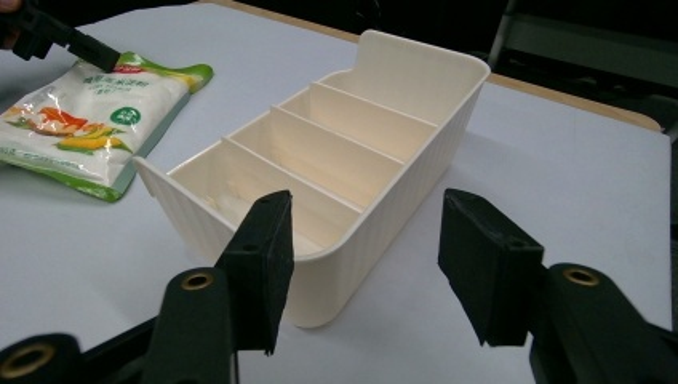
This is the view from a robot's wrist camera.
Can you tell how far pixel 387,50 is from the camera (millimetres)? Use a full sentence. From the lens, pixel 387,50 is about 313 millimeters away.
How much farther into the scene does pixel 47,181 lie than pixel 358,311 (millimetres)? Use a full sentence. Pixel 47,181 sits deeper in the scene than pixel 358,311, by 74 millimeters.
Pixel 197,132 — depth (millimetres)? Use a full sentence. The camera is separated from pixel 197,132 by 352 millimeters.
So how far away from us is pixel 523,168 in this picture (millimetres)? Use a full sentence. The camera is separated from pixel 523,168 by 324 millimeters.
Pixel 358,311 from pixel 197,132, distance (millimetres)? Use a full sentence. Pixel 358,311 and pixel 197,132 sit about 246 millimeters from each other.
